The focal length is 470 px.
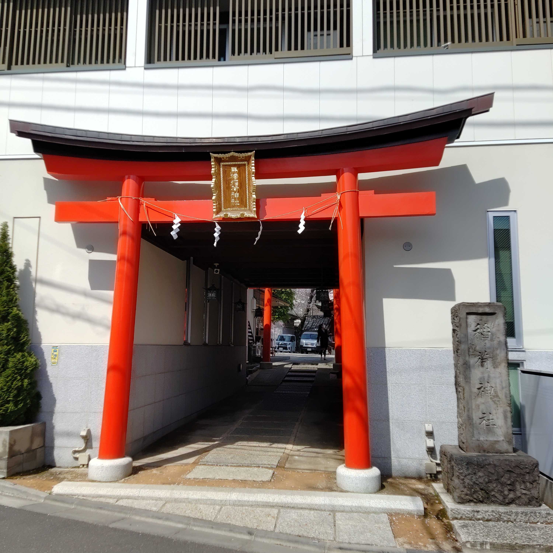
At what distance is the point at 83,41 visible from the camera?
8.45m

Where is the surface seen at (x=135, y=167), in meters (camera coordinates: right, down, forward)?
(-2.04, -1.57, 6.73)

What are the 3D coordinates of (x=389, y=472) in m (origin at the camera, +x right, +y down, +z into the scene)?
(1.56, 2.70, 6.40)

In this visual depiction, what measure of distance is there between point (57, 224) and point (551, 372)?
24.7 ft

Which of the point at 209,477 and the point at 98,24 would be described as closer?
the point at 209,477

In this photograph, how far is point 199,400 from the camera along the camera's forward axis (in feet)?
35.4

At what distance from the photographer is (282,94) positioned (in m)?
7.56

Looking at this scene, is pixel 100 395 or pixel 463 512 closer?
pixel 463 512

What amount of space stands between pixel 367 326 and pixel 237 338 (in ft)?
28.9

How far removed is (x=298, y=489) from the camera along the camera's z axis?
5.83 metres

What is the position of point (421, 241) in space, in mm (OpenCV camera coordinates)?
(2133, -521, 6828)

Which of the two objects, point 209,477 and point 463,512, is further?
point 209,477

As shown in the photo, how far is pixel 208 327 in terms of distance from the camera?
11375mm

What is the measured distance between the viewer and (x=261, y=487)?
594 centimetres

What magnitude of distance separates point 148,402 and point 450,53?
7.48 metres

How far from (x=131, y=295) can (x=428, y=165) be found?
448 centimetres

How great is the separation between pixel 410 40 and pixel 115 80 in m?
5.09

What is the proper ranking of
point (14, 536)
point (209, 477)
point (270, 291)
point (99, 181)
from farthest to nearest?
point (270, 291), point (99, 181), point (209, 477), point (14, 536)

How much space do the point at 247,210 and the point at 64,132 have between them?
278 cm

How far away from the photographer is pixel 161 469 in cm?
666

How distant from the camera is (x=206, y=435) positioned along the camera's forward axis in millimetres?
8727

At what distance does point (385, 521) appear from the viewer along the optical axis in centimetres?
512

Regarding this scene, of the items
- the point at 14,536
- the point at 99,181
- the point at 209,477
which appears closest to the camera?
the point at 14,536
